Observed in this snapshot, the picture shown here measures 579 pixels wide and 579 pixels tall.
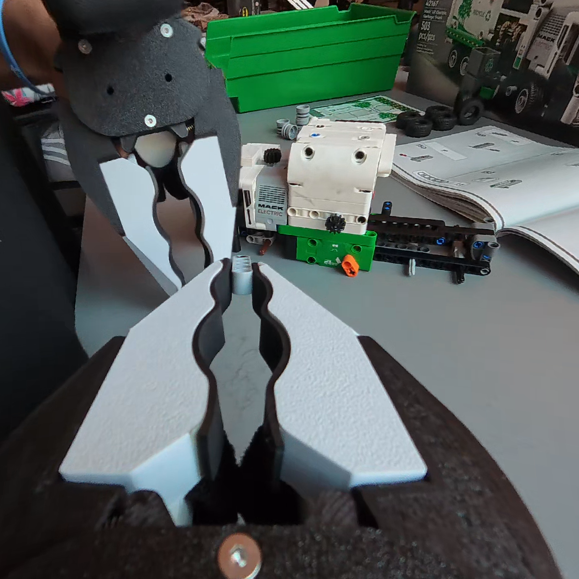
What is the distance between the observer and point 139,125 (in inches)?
7.37

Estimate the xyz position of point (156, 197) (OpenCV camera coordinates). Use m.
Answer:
(-0.077, -0.052, 0.203)

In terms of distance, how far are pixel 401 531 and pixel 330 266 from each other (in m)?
0.240

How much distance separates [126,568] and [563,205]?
0.393m

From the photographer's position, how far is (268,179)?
0.868 ft

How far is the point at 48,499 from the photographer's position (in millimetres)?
54

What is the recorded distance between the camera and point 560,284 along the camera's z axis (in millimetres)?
276

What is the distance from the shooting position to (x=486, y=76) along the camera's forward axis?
51.9 centimetres

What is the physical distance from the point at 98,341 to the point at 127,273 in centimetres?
7.2

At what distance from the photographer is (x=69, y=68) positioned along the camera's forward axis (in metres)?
0.170

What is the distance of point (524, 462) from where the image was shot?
0.592ft

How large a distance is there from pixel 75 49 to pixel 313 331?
18.2 cm

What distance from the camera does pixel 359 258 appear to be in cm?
27.9

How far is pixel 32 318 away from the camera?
189 millimetres

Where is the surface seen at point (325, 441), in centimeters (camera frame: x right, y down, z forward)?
(0.6, 2.9, 6.9)

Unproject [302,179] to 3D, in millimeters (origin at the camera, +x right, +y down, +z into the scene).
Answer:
(6, -72, 250)
